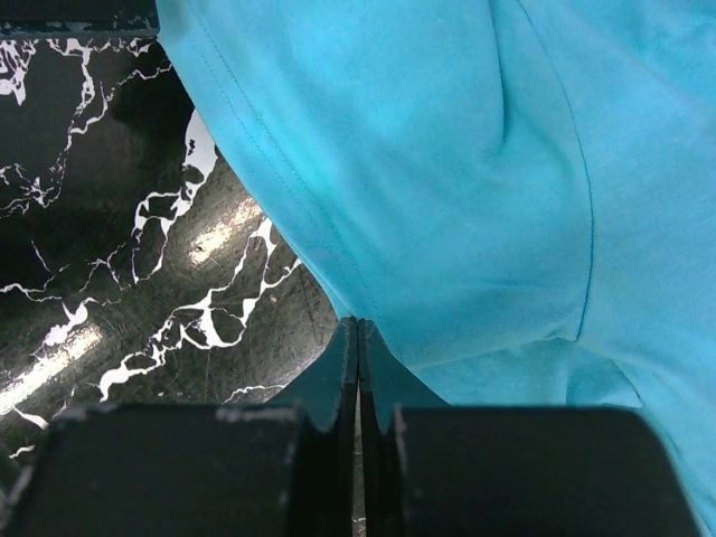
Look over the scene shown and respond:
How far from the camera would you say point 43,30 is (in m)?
0.115

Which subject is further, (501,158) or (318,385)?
(501,158)

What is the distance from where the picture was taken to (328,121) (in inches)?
6.42

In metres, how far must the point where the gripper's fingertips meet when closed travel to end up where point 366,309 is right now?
0.019

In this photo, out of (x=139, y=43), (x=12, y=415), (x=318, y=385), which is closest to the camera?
(x=318, y=385)

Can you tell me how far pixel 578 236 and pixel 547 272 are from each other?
0.63 inches

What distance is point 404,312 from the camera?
16.5 cm

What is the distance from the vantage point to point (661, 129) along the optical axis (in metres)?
0.146

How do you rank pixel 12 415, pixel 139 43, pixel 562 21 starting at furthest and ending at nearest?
pixel 12 415
pixel 139 43
pixel 562 21

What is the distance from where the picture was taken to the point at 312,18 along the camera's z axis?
158 mm

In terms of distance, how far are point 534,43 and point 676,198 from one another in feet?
0.234

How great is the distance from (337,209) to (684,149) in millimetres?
121

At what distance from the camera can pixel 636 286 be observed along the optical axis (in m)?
0.150

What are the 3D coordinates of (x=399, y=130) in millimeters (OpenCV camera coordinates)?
(14, -52, 160)

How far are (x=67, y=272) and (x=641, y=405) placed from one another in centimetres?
24.7

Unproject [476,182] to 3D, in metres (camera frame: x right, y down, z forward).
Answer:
(0.041, -0.033, 0.158)

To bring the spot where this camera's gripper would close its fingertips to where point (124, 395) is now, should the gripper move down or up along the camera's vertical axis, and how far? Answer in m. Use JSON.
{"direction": "down", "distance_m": 0.038}

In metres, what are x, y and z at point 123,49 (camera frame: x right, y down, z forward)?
(-0.101, -0.094, 0.182)

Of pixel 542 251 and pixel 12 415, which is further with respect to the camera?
pixel 12 415

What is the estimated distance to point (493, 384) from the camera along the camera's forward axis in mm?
171

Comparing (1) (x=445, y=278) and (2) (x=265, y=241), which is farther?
(2) (x=265, y=241)

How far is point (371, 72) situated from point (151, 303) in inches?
5.36

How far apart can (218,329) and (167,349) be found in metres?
0.027

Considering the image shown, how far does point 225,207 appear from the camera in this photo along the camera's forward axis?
0.185 metres

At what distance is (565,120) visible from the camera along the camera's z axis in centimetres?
14.9

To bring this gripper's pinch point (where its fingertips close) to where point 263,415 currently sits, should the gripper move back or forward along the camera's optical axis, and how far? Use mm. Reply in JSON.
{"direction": "back", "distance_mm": 115}

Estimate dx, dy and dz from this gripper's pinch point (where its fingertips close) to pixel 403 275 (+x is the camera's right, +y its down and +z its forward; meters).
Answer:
(0.017, -0.018, 0.015)
